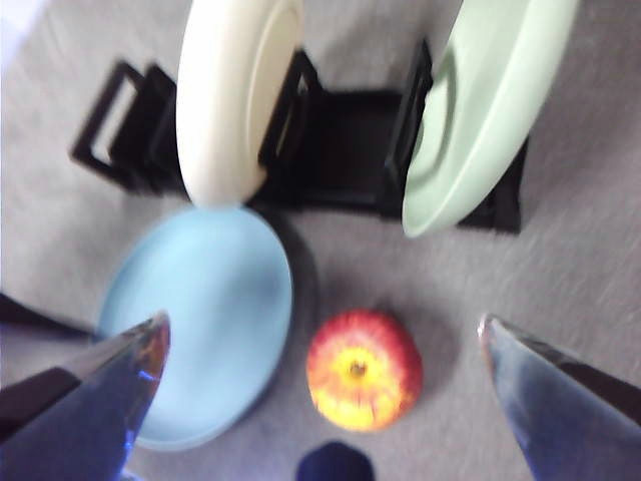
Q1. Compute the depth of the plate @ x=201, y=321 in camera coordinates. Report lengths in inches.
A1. Approx. 15.2 in

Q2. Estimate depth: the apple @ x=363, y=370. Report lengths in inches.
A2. Approx. 10.2 in

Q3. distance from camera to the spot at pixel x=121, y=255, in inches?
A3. Approx. 18.2 in

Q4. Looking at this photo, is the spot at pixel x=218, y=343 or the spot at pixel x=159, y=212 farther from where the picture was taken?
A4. The spot at pixel x=159, y=212

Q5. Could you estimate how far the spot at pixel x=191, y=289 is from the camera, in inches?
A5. Approx. 15.9 in

